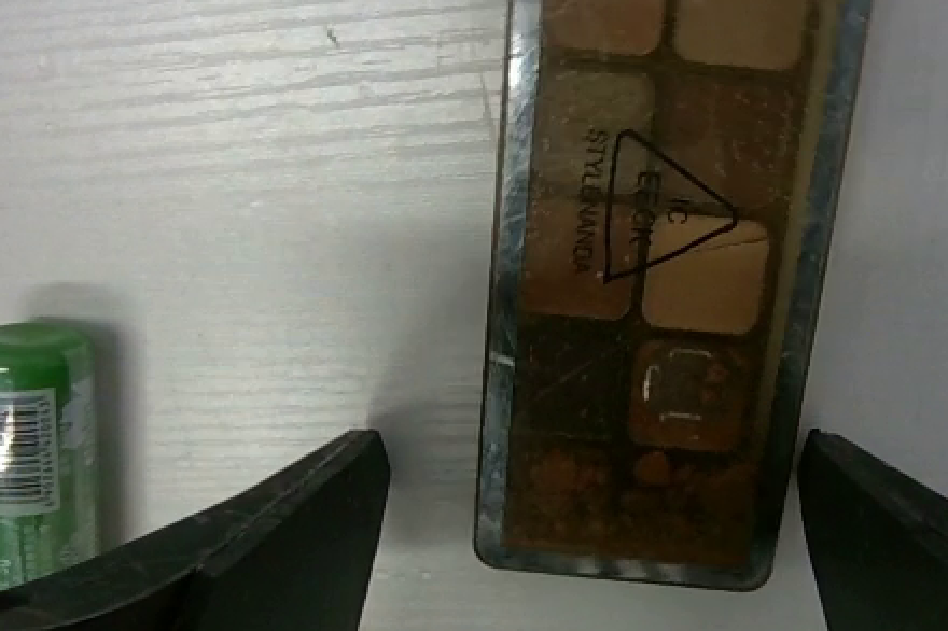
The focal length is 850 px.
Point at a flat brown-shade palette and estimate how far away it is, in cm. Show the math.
Pixel: (679, 181)
Opposite edges: (501, 178), (830, 204)
Apparent size = sqrt((830 - 501)^2 + (204 - 178)^2) = 330 px
True size: about 5.0 cm
Depth = focal length * true size / apparent size = 850 * 5.0 / 330 = 12.9 cm
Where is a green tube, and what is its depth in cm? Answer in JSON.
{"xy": [33, 449], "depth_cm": 13.4}
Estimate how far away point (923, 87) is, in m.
0.131
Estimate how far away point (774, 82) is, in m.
0.124
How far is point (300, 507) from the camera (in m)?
0.107
